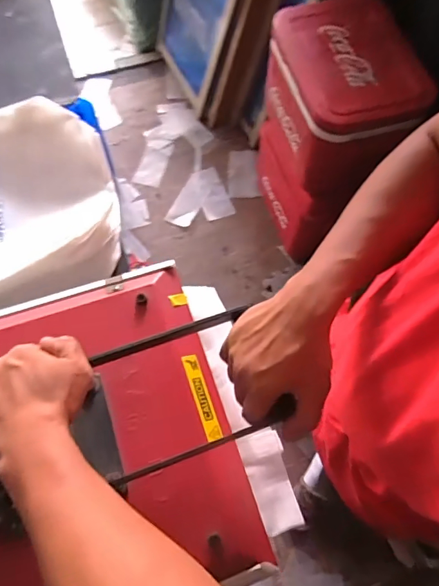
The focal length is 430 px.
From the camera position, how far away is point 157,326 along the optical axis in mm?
537

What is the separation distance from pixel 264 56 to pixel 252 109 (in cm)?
23.2

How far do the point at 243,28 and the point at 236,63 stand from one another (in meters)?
0.137

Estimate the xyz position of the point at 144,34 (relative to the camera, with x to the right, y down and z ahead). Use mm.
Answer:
(-383, -1322, 2184)

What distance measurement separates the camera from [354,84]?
109.3 cm

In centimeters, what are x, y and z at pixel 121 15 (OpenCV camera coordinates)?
(-55.4, -158.0, 243.0)

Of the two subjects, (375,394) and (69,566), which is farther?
(375,394)

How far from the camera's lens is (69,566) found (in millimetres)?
264

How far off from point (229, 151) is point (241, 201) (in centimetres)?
29.8

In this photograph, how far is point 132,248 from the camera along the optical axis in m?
1.662

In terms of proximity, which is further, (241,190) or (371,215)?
(241,190)

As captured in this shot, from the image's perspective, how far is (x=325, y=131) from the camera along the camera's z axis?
1080 millimetres

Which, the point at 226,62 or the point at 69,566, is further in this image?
the point at 226,62

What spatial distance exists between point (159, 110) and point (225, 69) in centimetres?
40.2

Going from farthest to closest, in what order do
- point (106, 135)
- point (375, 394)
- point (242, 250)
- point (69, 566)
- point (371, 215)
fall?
point (106, 135)
point (242, 250)
point (371, 215)
point (375, 394)
point (69, 566)

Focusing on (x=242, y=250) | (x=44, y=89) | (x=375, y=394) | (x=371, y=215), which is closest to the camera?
(x=375, y=394)

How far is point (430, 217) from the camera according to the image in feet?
1.333

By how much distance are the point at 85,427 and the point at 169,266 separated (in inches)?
8.88

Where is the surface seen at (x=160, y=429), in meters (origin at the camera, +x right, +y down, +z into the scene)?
(-0.067, 0.155, 0.491)

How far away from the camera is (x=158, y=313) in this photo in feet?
1.786

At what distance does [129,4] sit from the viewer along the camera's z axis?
2.040 meters

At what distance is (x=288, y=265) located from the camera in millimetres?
1637

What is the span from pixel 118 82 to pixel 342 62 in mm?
1334
